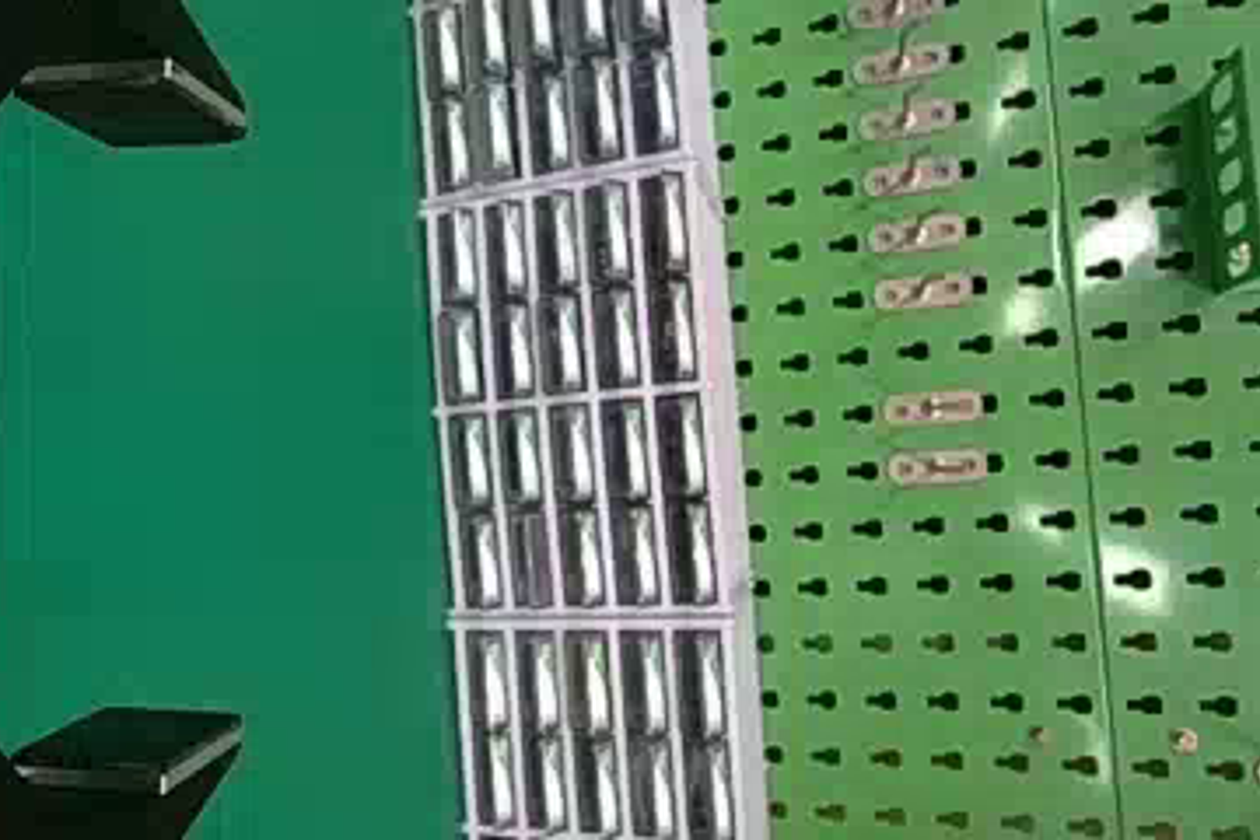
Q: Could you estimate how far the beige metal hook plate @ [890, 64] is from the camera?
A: 0.650 m
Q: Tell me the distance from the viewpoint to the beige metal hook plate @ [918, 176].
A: 0.642 m
